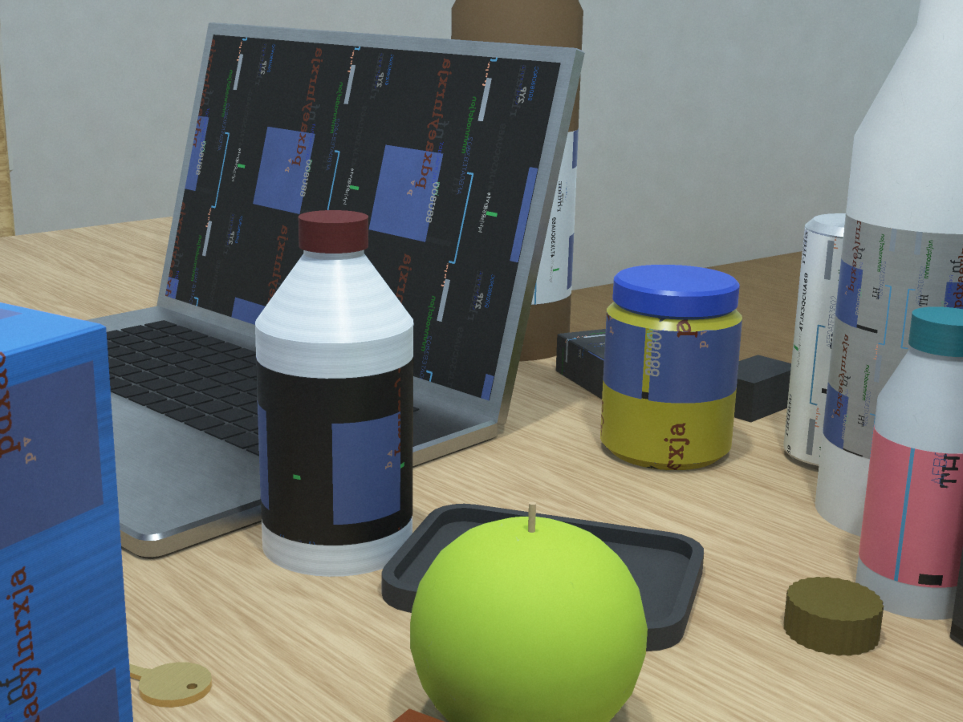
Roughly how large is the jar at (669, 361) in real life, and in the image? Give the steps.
Actual span: about 11.4 cm
Edges: (661, 469), (678, 265)
Span in pixels = sqrt((678 - 661)^2 + (469 - 265)^2) = 205 px
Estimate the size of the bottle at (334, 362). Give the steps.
Actual span: about 16.0 cm
Edges: (334, 210), (334, 576)
Span in pixels = 576 - 210 = 366 px
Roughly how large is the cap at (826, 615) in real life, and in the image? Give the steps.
Actual span: about 3.7 cm
Edges: (785, 611), (881, 621)
Span in pixels = sqrt((881 - 785)^2 + (621 - 611)^2) = 97 px
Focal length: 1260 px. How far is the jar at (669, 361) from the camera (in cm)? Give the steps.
Distance from the camera = focal length * actual span / span in pixels = 1260 * 11.4 / 205 = 70.1 cm
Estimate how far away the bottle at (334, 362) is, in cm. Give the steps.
Distance from the camera = focal length * actual span / span in pixels = 1260 * 16.0 / 366 = 55.1 cm
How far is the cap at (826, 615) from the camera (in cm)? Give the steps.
Distance from the camera = focal length * actual span / span in pixels = 1260 * 3.7 / 97 = 48.1 cm
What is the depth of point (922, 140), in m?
0.549
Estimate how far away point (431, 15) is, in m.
3.230
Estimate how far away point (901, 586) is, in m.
0.529
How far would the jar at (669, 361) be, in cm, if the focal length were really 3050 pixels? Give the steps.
Distance from the camera = focal length * actual span / span in pixels = 3050 * 11.4 / 205 = 169.6 cm
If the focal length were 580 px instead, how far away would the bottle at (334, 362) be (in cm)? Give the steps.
Distance from the camera = focal length * actual span / span in pixels = 580 * 16.0 / 366 = 25.4 cm
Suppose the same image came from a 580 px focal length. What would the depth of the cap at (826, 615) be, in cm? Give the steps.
Distance from the camera = focal length * actual span / span in pixels = 580 * 3.7 / 97 = 22.1 cm
